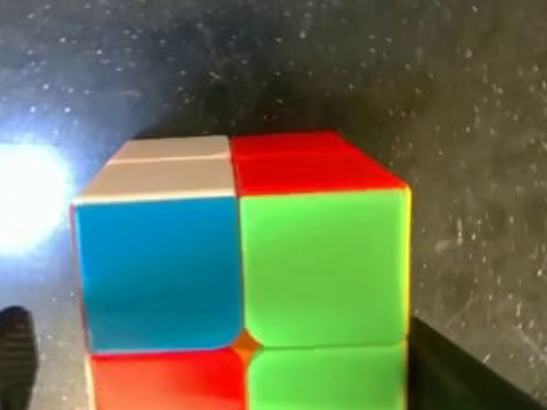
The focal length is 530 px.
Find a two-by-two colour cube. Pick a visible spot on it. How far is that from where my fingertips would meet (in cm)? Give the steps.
Where the fingertips would meet: pixel (211, 321), depth ≈ 9.9 cm
Two-by-two colour cube: pixel (242, 232), depth ≈ 7.5 cm
Ahead = object depth − fingertip depth = 7.5 − 9.9 = -2.4 cm
Right of the fingertips ≈ 0.4 cm
Down from the fingertips ≈ -2.0 cm
Straight-line distance = √(ahead² + right² + down²) = √((-2.4)² + 0.4² + (-2.0)²) = 3.1 cm
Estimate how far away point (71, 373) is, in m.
0.08
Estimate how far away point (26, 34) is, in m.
0.12
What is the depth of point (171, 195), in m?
0.08
